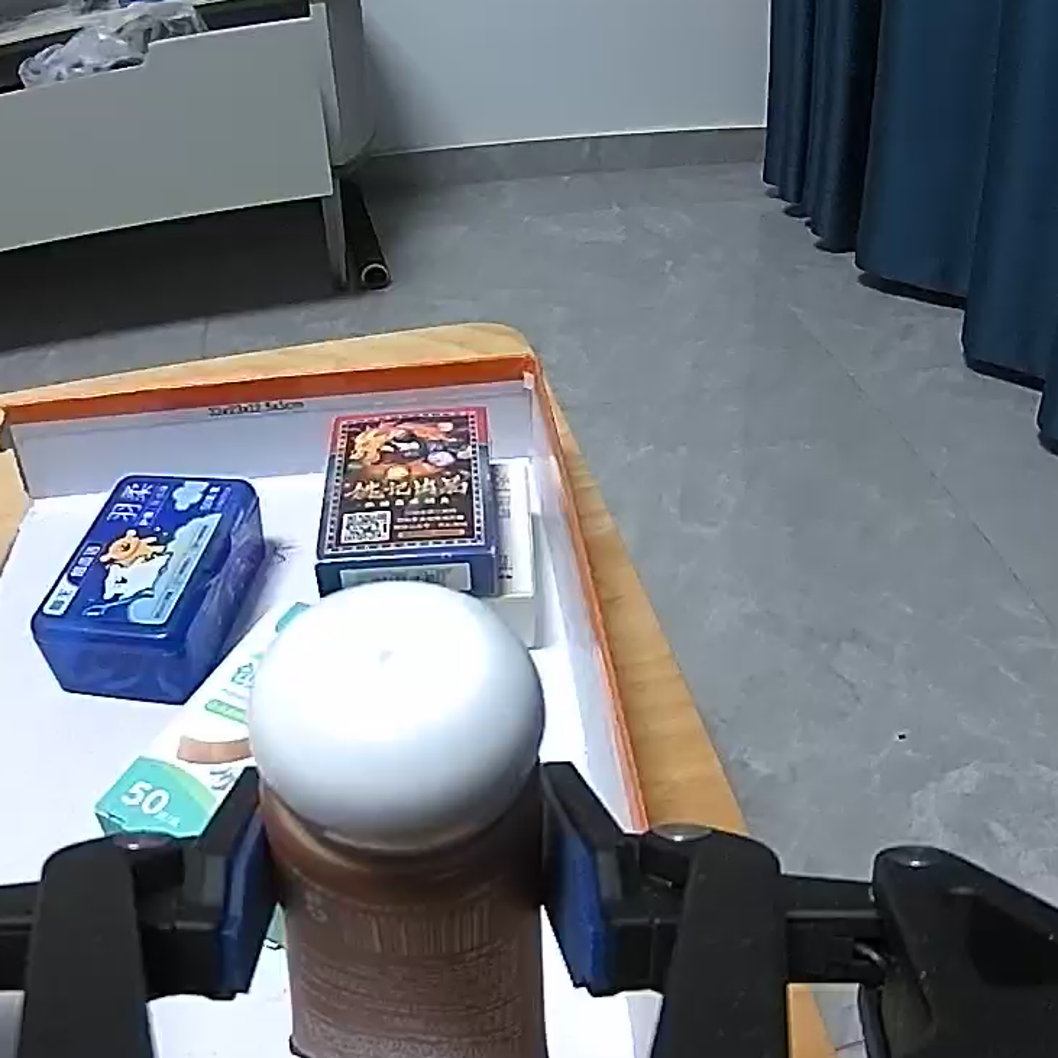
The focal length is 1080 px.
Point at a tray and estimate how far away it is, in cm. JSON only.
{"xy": [582, 618], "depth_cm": 32.1}
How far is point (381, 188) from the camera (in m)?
1.771
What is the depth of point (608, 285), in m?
1.441
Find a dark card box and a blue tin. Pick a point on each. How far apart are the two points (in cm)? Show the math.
Dark card box: pixel (410, 502), depth ≈ 35.6 cm
Blue tin: pixel (157, 589), depth ≈ 35.1 cm
Difference across the image ≈ 8.9 cm
Depth difference = 35.6 − 35.1 = 0.5 cm
Straight-line distance = √(difference across the image² + depth difference²) = √(8.9² + 0.5²) = 8.9 cm
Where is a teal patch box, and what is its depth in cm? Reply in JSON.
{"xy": [178, 777], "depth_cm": 28.6}
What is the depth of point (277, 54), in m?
1.180
